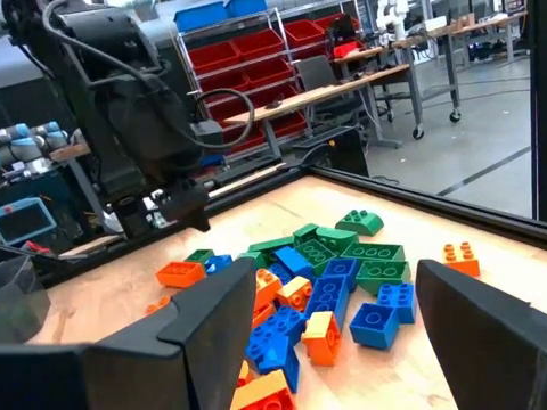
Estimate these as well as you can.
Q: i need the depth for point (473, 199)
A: 2.29 metres
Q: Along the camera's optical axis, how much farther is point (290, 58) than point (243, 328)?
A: 4.76 metres
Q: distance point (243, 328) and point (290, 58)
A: 5.15 metres
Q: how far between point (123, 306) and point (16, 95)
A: 4.96 metres
